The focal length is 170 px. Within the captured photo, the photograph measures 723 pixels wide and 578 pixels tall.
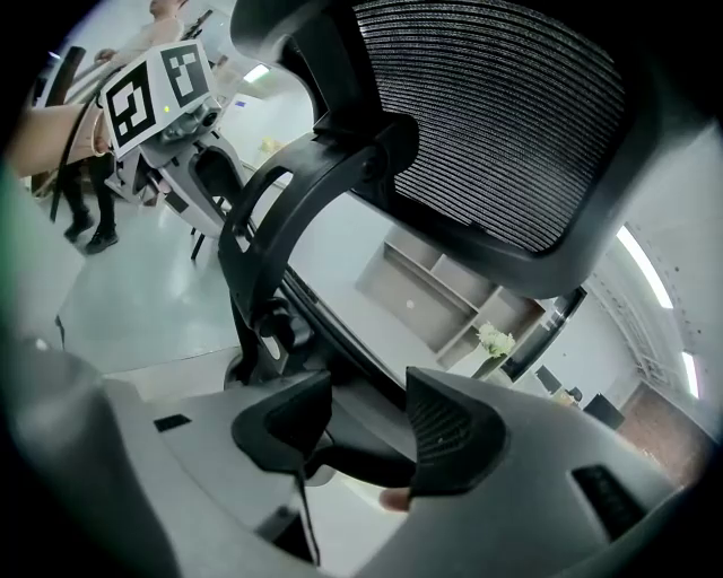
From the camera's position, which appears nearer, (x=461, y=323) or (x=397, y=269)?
(x=461, y=323)

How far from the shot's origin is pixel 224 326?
76.5 cm

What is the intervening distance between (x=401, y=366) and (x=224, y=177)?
2.423 feet

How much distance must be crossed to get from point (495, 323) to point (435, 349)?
0.35 m

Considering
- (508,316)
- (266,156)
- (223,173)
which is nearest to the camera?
(223,173)

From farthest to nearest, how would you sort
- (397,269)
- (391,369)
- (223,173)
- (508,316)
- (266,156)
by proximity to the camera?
(266,156) → (397,269) → (508,316) → (391,369) → (223,173)

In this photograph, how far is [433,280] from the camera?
2.965ft

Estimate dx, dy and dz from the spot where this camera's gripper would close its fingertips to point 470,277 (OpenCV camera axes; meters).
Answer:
(0.538, -0.103, 0.667)

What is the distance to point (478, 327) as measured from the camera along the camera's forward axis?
71.2 cm

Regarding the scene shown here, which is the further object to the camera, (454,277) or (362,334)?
(454,277)

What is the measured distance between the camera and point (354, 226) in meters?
1.17

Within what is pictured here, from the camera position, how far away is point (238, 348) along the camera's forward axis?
725 mm

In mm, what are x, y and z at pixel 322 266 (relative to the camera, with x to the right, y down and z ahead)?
(-327, -160, 1321)

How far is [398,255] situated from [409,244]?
0.10 metres

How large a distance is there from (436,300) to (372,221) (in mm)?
653

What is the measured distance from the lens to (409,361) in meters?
0.70

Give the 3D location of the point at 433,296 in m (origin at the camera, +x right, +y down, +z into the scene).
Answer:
(0.389, 0.051, 0.920)

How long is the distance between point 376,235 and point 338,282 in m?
0.40

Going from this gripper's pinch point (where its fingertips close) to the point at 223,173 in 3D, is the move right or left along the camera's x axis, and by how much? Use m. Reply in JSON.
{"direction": "left", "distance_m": 0.155}

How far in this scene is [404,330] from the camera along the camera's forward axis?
37.16 inches

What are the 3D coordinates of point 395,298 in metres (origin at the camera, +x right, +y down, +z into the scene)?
(0.195, 0.070, 1.030)

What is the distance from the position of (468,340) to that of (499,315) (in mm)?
210

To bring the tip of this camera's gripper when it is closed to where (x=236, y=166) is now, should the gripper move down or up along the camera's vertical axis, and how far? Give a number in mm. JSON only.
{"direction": "up", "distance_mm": 195}

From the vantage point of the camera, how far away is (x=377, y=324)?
82.8cm

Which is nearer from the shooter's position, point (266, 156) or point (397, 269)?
point (397, 269)

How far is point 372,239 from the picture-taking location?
110.6 centimetres

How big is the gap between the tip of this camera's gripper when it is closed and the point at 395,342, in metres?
0.72
